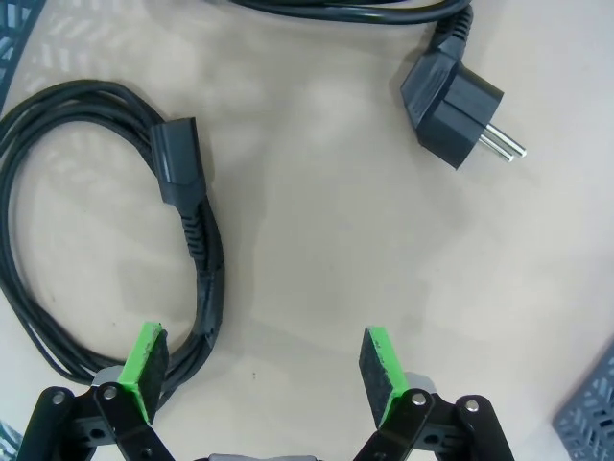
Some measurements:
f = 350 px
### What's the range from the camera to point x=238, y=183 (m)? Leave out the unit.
0.146

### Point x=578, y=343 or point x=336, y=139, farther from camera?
point x=578, y=343

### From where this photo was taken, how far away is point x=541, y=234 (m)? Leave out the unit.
0.156

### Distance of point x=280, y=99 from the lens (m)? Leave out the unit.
0.135

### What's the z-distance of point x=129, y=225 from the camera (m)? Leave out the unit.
0.151

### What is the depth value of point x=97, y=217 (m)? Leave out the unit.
0.149

